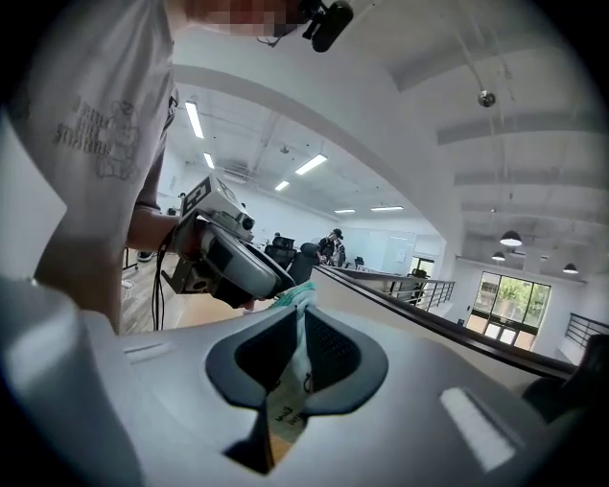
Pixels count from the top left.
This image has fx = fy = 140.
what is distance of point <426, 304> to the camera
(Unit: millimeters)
It's roughly 3097mm from the lens.
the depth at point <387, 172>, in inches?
Approximately 56.2in.
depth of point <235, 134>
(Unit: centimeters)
I'd say 323.0cm.
